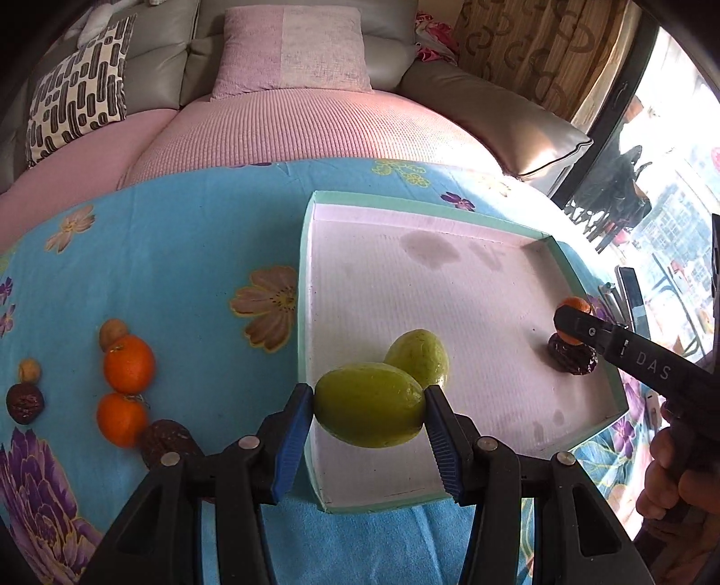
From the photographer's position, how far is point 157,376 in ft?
0.459

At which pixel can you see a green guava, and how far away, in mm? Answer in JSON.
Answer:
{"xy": [368, 404], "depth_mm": 102}

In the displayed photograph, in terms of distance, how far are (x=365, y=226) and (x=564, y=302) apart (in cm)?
18.4

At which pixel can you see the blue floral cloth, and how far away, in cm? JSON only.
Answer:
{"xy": [180, 252], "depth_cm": 19.2}

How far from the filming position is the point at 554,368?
0.208 m

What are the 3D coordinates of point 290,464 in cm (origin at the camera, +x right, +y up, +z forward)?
(-2.4, -4.7, 7.7)

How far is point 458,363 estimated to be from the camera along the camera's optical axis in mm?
190

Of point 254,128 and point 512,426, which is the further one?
point 254,128

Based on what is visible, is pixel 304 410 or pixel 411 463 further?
pixel 411 463

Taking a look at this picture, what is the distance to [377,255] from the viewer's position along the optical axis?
0.753 feet

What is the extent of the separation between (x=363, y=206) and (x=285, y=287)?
0.338 ft

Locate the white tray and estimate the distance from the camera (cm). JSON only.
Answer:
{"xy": [450, 279], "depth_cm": 23.4}

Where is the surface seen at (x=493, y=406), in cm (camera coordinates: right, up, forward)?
(9.4, -6.5, 17.8)

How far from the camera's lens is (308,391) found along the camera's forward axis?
4.30 inches

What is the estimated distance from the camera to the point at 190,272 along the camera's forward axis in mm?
185

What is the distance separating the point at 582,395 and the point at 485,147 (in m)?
0.561

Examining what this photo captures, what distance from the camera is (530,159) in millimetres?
459

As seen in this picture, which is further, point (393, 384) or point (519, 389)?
point (519, 389)

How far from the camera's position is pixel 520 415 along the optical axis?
0.178 m

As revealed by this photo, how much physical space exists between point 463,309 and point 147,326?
0.248m
